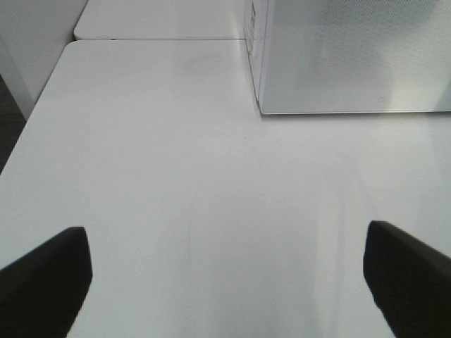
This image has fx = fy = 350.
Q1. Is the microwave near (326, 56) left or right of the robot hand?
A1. Easy: right.

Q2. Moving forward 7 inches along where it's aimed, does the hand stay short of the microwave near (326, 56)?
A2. Yes

